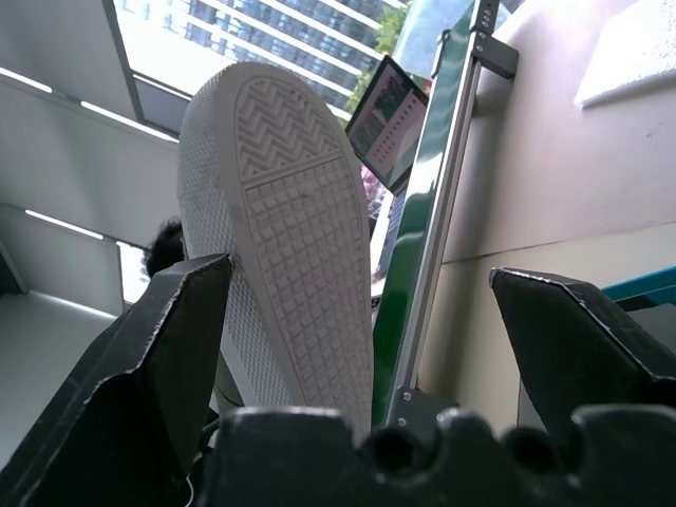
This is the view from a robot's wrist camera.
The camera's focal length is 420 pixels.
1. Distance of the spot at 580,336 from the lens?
I'd estimate 70 millimeters.
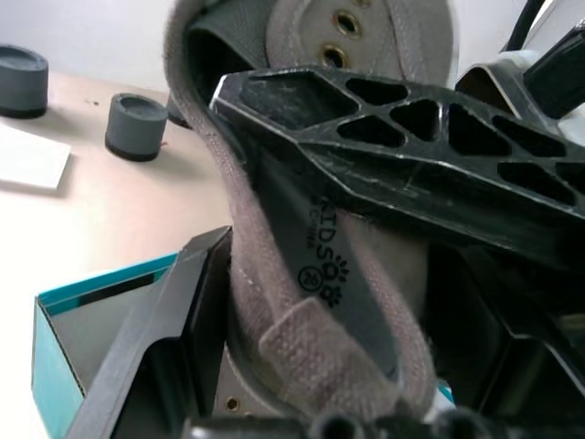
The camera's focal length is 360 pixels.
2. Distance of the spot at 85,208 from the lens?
I'd estimate 299 millimeters.
